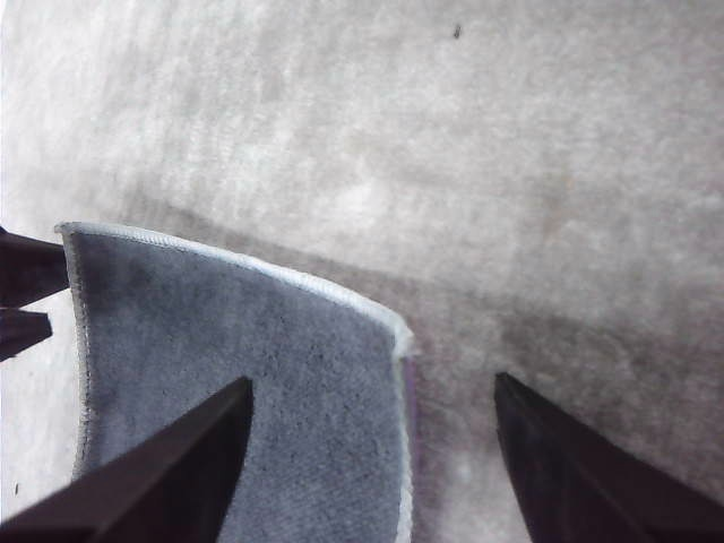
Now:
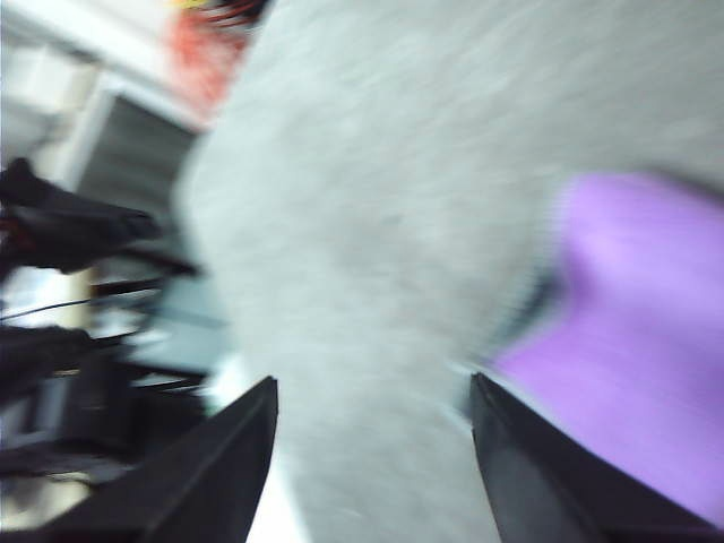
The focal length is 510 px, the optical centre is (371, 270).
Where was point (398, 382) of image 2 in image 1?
out of view
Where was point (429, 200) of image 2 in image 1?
[30, 471]
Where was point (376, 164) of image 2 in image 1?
[8, 434]
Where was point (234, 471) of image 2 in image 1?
on the gripper
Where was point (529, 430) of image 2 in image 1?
on the gripper
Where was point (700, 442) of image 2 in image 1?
out of view
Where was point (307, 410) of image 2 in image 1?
out of view
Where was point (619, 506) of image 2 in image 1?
on the gripper
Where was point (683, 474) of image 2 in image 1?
out of view
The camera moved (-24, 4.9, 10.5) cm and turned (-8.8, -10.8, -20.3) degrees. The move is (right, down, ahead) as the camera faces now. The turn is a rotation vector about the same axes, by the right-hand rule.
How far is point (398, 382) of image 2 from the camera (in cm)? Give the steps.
In image 1: out of view, so can't triangulate
Depth ≈ 30.3 cm
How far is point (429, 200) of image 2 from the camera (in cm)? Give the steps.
In image 1: (30, 471)
Lens distortion: small
Corrected for the turn = (30, 471) rotated by (8.8, 10.8, 20.3) degrees = (133, 274)
Disparity in x = 133 - 429 = -296 px
Pixels from centre = 133 - 371 = -238 px
Depth = (focal length × move right - pixels from centre × move ahead) / disparity = (510 × (-24) - (-238) × 10.5) / (-296) = (-12240 - (-2499)) / (-296) = -9741 / (-296) = 32.9 cm
